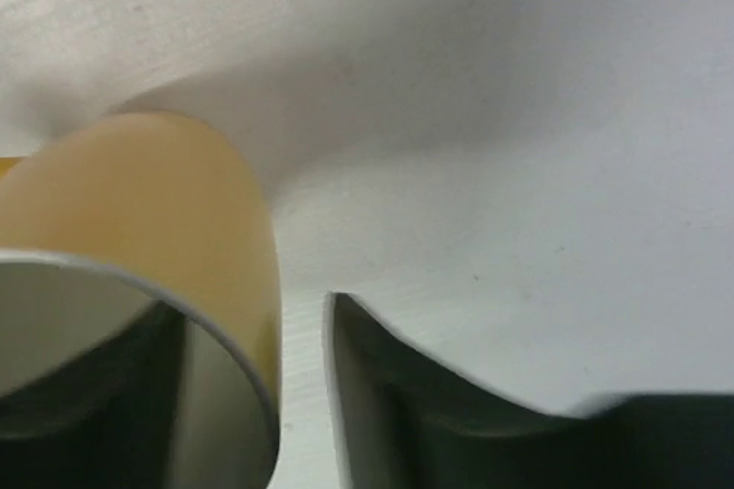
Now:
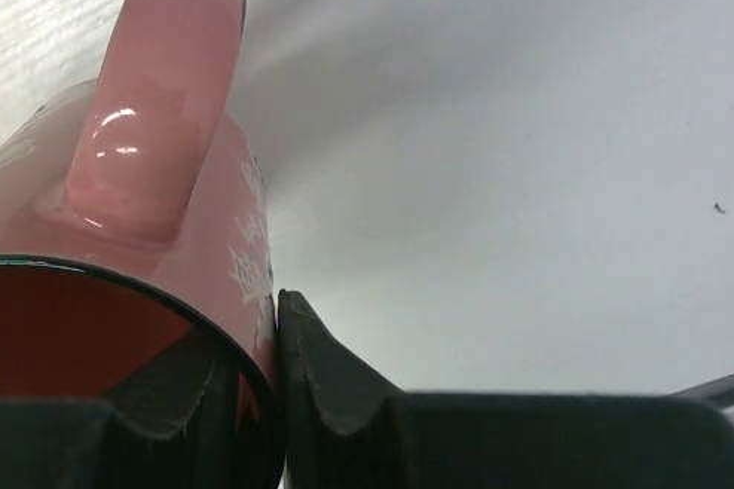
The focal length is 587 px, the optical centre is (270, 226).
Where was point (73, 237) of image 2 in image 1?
moved
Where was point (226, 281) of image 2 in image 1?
moved
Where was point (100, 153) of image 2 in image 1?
moved
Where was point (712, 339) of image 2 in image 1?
out of view
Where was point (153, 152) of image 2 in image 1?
moved
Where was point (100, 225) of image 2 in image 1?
moved
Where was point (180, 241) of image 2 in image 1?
moved
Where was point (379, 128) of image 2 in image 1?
out of view
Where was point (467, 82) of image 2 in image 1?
out of view
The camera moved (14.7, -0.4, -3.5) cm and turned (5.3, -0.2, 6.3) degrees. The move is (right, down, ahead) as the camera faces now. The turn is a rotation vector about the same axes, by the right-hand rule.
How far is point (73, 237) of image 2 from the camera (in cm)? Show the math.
In image 1: it moved, so can't triangulate
Estimated depth ~ 9.3 cm
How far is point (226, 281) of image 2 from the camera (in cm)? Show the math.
In image 1: it moved, so can't triangulate
Estimated depth ~ 10.9 cm
